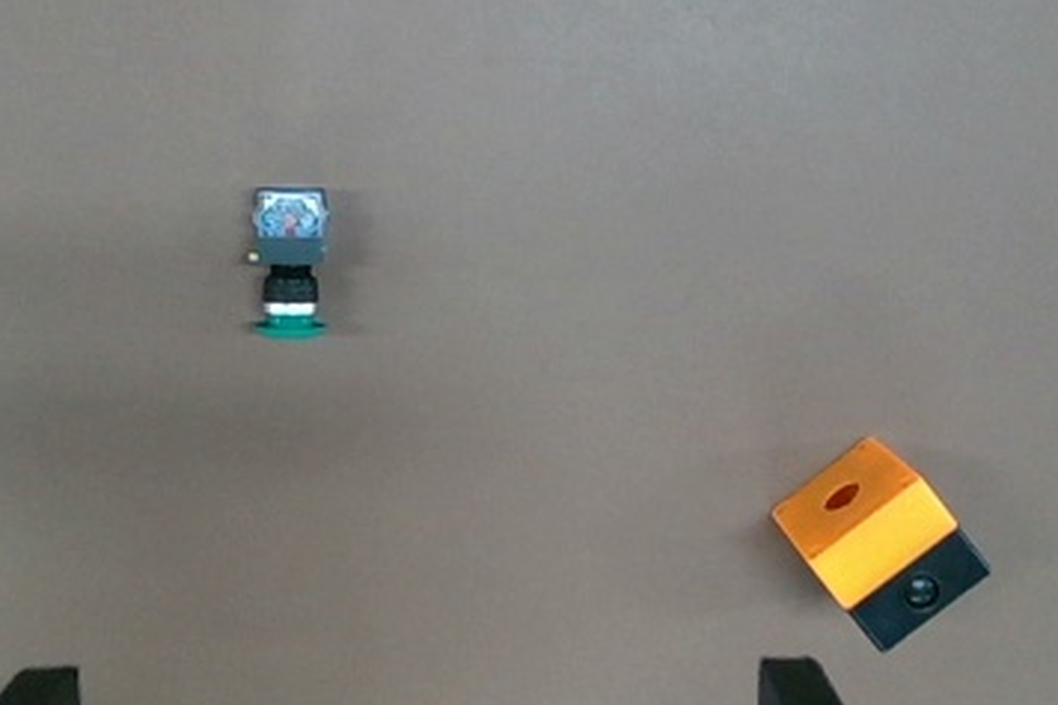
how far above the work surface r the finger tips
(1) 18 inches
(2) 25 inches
1
